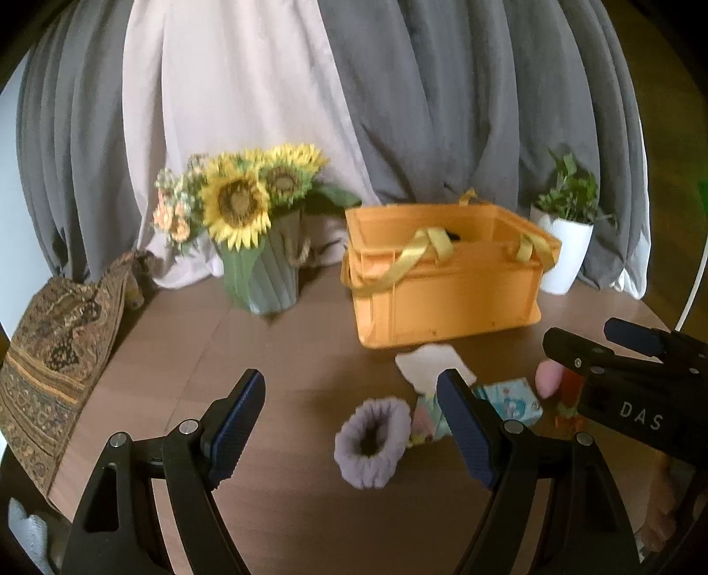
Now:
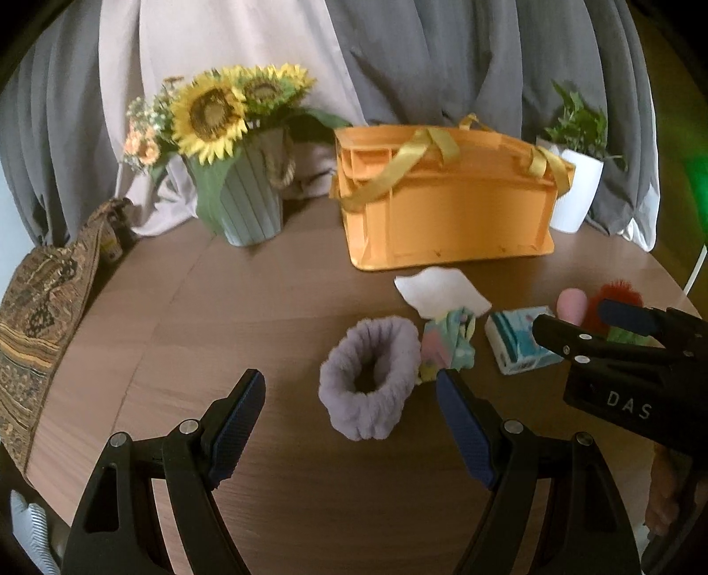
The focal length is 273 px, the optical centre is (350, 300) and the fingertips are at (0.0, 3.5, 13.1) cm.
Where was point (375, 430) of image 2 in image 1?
[375, 481]
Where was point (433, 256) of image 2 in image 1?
[430, 335]
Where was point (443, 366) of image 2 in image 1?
[429, 433]
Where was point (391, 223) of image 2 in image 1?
[394, 309]
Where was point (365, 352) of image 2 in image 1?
[369, 424]
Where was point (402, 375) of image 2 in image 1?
[396, 443]
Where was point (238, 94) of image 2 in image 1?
[262, 188]
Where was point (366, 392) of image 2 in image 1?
[369, 455]
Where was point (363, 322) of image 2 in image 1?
[368, 402]
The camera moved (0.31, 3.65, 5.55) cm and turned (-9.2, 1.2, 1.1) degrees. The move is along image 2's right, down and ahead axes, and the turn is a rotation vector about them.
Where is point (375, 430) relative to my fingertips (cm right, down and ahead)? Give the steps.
Match in image 1: (375, 481)
Lens distortion: too large to triangulate
Depth ≈ 15.4 cm
Right of the camera ≈ 1.5 cm
Down from the camera ≈ 8.0 cm
From the fingertips = (right, down, depth) - fingertips = (1.5, 8.0, 15.4) - (0.0, 3.5, 13.1) = (1.5, 4.5, 2.3) cm
Is that point where the fingertips would close? no
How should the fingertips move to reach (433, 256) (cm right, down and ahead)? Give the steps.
Match in image 1: (430, 335)
Lens distortion: too large to triangulate
Depth ≈ 29.6 cm
Right of the camera ≈ 9.4 cm
Down from the camera ≈ -5.0 cm
From the fingertips = (right, down, depth) - fingertips = (9.4, -5.0, 29.6) - (0.0, 3.5, 13.1) = (9.4, -8.5, 16.5) cm
Is that point where the fingertips would close? no
